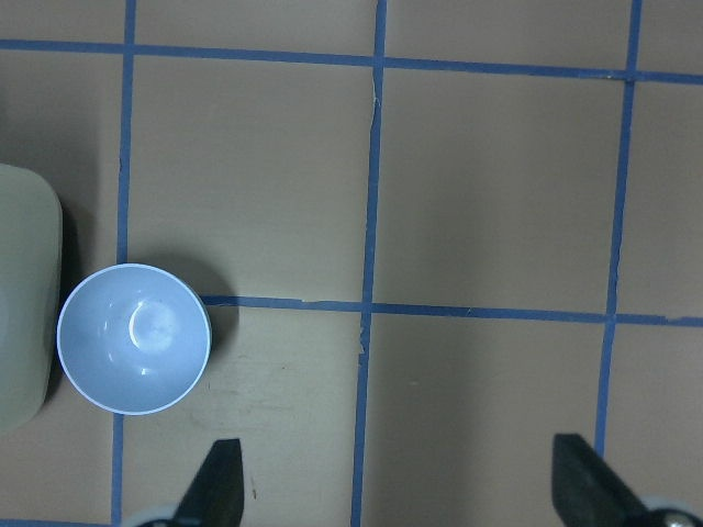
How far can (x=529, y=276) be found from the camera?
501 millimetres

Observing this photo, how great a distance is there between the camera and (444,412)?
20.03 inches

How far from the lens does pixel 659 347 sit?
0.50m

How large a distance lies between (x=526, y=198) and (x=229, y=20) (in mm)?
333

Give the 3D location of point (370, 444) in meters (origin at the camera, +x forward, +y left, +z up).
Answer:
(0.511, -0.016, -0.179)

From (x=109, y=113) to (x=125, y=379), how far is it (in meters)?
0.26

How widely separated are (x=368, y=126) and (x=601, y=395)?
35.2 centimetres

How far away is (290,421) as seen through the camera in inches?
20.06

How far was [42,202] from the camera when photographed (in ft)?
1.49

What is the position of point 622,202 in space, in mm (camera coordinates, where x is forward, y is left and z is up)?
(497, -262, 62)

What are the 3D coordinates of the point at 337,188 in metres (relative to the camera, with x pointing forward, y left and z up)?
(0.495, 0.016, 0.075)

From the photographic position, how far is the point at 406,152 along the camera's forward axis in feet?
1.62

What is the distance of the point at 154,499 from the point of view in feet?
1.69

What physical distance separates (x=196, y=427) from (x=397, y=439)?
20.2 cm

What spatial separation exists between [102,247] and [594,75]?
1.662ft

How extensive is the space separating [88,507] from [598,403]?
1.718 ft

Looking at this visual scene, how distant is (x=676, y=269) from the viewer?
501 millimetres

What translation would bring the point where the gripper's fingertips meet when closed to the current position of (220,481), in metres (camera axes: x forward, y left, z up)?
(-0.037, 0.045, 0.005)

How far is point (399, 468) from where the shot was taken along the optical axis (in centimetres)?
51.2

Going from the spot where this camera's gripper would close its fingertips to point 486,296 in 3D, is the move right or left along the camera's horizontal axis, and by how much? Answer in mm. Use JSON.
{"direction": "right", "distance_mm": 117}

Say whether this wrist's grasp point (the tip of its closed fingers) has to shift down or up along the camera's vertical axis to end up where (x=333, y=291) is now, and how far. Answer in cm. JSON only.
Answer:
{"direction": "up", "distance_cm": 3.2}

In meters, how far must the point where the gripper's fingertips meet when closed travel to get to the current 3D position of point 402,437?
0.37
